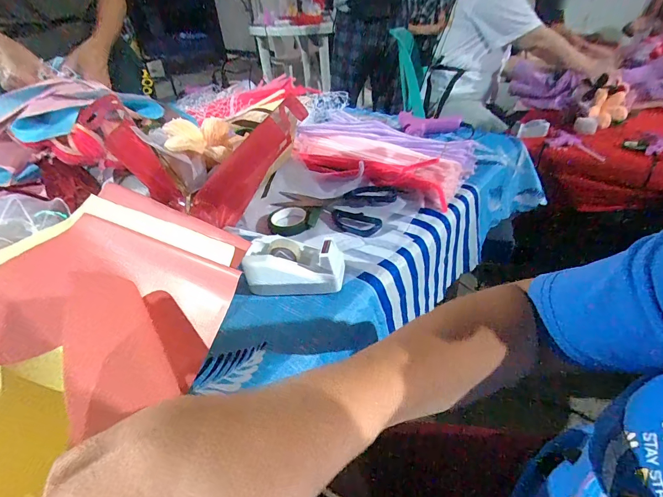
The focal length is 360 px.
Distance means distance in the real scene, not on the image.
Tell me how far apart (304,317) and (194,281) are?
10.8cm

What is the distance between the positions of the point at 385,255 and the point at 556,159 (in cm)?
91.8

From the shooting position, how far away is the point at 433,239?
1.486 ft

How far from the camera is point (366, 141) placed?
0.587 meters

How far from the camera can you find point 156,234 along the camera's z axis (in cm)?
37.5

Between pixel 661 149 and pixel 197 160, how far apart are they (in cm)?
119.0

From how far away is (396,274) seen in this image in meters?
0.403

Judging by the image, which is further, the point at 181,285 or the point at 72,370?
the point at 181,285

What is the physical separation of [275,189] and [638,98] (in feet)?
4.498

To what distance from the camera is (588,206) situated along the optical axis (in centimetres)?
104.1

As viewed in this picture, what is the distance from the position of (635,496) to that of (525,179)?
52.8 cm

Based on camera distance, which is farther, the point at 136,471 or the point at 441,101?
the point at 441,101

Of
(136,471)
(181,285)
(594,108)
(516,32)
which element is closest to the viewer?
(136,471)

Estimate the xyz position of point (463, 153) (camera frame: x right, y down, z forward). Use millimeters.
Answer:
(190, -136, 518)

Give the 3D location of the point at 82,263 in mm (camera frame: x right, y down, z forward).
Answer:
(-267, 16, 387)

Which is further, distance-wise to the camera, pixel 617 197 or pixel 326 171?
pixel 617 197

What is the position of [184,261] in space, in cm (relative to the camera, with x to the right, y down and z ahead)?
(-14.1, 1.2, 34.6)

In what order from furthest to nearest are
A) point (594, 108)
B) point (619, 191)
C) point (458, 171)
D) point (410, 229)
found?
point (594, 108)
point (619, 191)
point (458, 171)
point (410, 229)

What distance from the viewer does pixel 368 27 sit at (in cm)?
204.4

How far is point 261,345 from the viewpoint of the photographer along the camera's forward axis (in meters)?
0.325

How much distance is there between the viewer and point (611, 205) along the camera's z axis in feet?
3.382

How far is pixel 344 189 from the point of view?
0.530 metres

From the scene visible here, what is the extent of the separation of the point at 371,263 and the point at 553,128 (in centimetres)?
99.3
